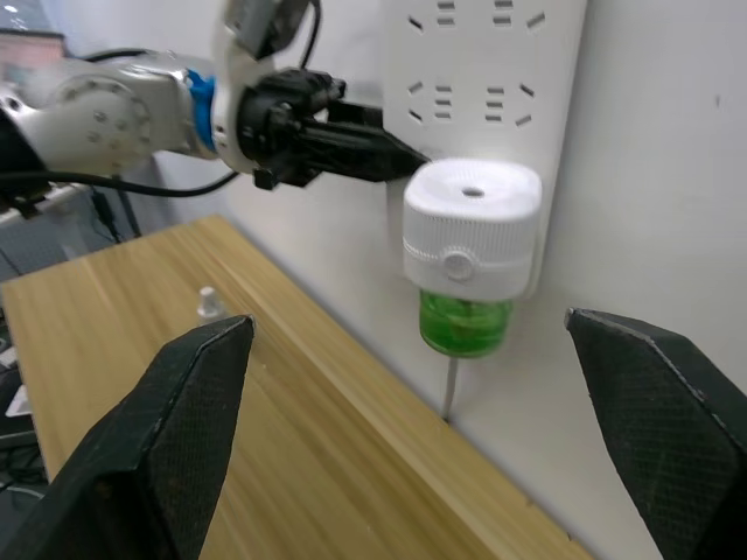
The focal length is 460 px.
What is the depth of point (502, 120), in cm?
20.9
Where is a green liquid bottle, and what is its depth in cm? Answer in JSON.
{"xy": [458, 327], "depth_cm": 21.1}
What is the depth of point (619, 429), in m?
0.083
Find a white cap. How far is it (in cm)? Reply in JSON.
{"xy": [470, 209], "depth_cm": 17.5}
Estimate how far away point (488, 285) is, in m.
0.185
